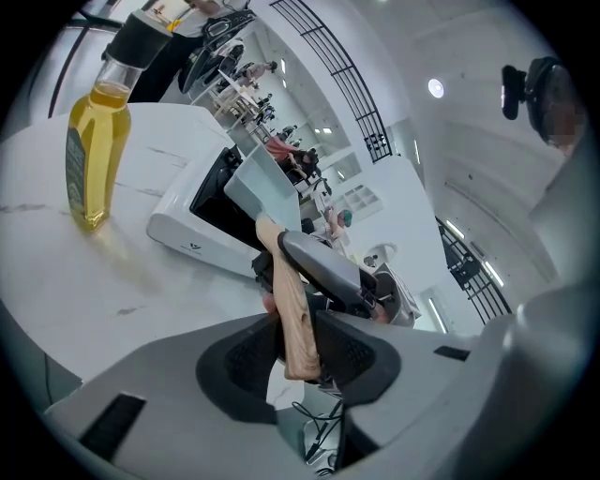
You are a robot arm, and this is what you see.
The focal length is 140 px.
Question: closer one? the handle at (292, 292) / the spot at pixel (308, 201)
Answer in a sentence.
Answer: I'd say the handle at (292, 292).

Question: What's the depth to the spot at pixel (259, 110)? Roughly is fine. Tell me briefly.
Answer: Depth: 3.2 m.

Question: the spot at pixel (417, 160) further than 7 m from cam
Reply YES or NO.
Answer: NO

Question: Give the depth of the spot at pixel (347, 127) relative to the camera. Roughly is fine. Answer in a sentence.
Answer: It's about 3.4 m away.

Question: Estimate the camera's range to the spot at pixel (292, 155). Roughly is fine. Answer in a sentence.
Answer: Its depth is about 2.6 m.

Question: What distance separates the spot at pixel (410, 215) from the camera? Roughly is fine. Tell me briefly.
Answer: 2.3 m, roughly.

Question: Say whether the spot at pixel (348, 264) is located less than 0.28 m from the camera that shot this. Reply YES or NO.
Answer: YES

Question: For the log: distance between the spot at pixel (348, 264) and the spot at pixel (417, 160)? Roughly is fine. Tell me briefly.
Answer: Estimated: 6.4 m.

